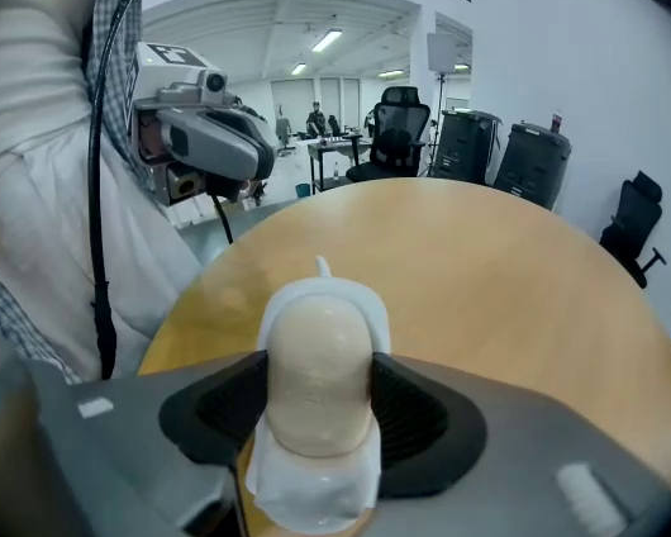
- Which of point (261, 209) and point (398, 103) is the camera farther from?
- Probably point (261, 209).
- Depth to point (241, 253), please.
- Estimated at 24.7cm.
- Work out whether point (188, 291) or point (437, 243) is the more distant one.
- Point (437, 243).
